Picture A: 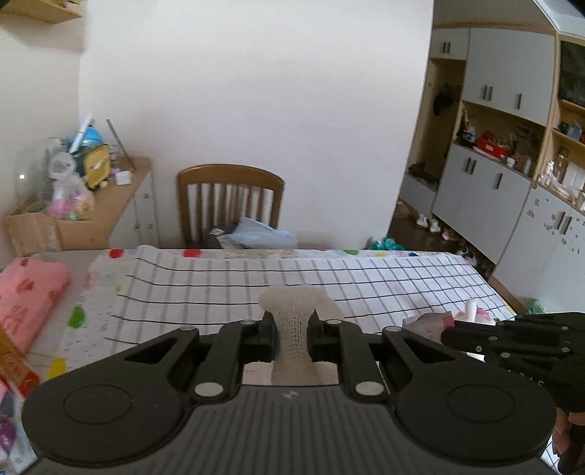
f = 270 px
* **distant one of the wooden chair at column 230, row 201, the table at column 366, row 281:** the wooden chair
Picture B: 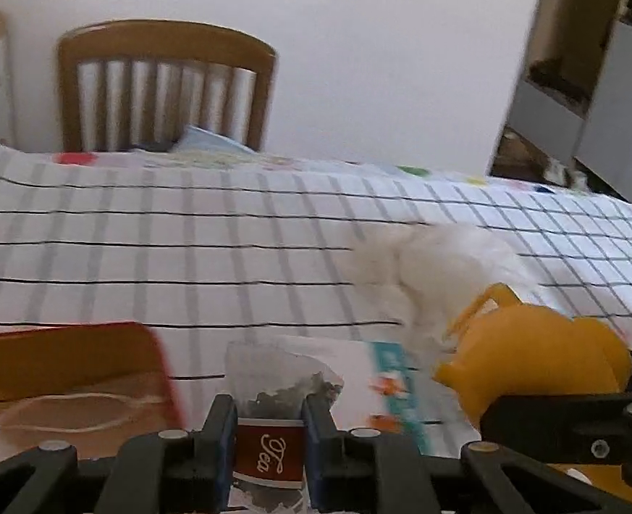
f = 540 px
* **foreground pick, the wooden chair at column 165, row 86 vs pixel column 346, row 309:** pixel column 346, row 309
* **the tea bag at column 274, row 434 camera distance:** 13.2 centimetres
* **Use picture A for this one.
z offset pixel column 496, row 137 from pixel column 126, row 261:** 140.7 centimetres
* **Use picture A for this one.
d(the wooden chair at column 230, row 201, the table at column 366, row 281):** 78.0 centimetres
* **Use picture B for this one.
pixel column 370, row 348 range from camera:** 35.0 centimetres
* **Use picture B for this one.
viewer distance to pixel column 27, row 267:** 37.9 centimetres
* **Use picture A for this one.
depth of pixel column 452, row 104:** 236.9 centimetres
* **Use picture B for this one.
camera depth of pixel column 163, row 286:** 39.3 centimetres
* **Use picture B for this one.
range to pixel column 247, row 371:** 15.0 centimetres
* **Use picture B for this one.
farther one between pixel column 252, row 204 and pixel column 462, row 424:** pixel column 252, row 204
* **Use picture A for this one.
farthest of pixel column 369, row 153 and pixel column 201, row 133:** pixel column 369, row 153
